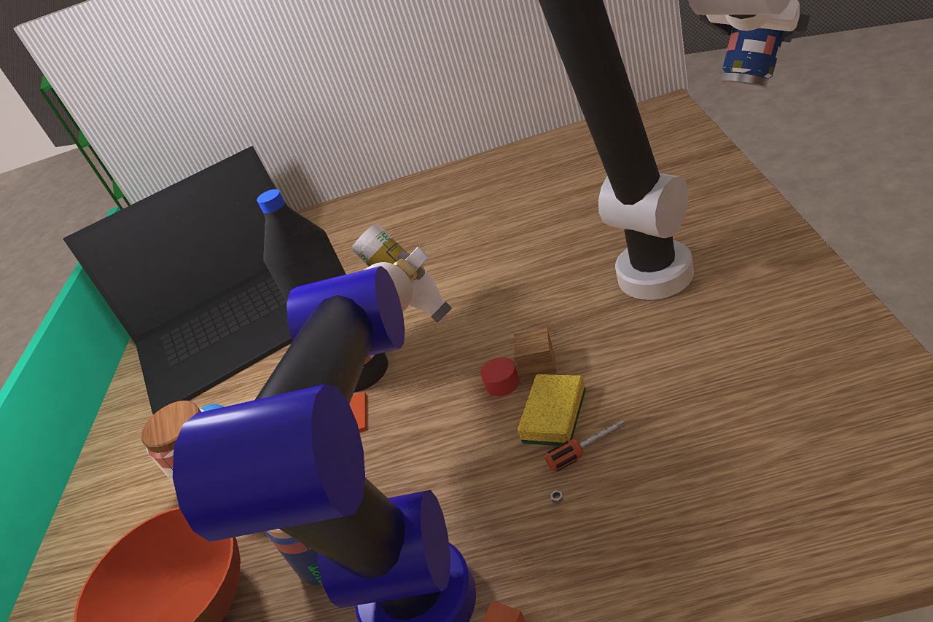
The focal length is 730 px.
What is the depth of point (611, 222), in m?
0.996
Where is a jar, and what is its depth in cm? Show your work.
Position in the image: (751, 58)
Endpoints: (726, 51), (775, 63)
Span in pixels = √((775 − 726)² + (63 − 51)²) = 50 px
Actual span ≈ 7.2 cm
Depth = focal length × actual span ÷ span in pixels = 730 × 7.2 ÷ 50 = 105.1 cm
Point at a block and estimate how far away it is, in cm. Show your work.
Position in the image: (534, 354)
Endpoints: (529, 330), (538, 373)
Span in pixels = √((538 − 529)² + (373 − 330)²) = 44 px
Actual span ≈ 5.8 cm
Depth = focal length × actual span ÷ span in pixels = 730 × 5.8 ÷ 44 = 96.2 cm
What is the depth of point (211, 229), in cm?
132.4
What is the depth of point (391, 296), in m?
0.819
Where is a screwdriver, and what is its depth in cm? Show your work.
Position in the image: (575, 449)
Endpoints: (547, 464), (624, 422)
Span in pixels = √((624 − 547)² + (464 − 422)²) = 88 px
Actual span ≈ 10.4 cm
Depth = focal length × actual span ÷ span in pixels = 730 × 10.4 ÷ 88 = 86.3 cm
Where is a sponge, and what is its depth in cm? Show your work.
Position in the image: (552, 409)
Endpoints: (526, 402), (577, 416)
Span in pixels = √((577 − 526)² + (416 − 402)²) = 53 px
Actual span ≈ 6.8 cm
Depth = focal length × actual span ÷ span in pixels = 730 × 6.8 ÷ 53 = 93.7 cm
